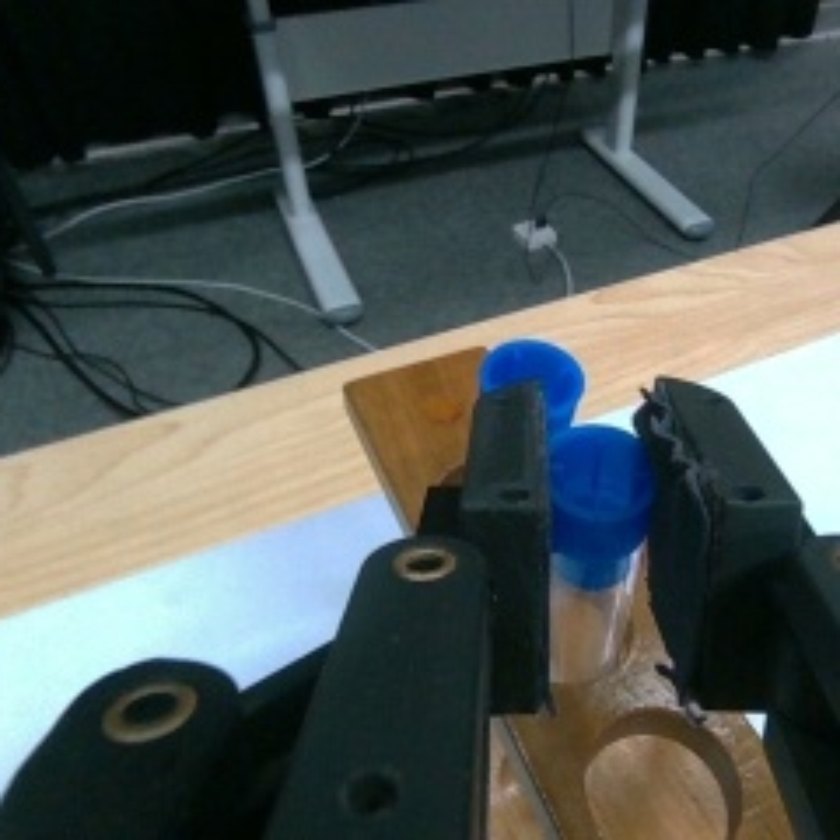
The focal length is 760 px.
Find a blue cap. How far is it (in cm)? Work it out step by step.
Pixel: (600, 460)
Opposite edges: (602, 428), (602, 586)
Apparent span = 586 - 428 = 158 px
Actual span ~ 2.0 cm
Depth = focal length * actual span / apparent span = 760 * 2.0 / 158 = 9.6 cm
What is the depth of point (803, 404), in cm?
29.2
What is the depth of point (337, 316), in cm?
130.6
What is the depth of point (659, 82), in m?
2.13
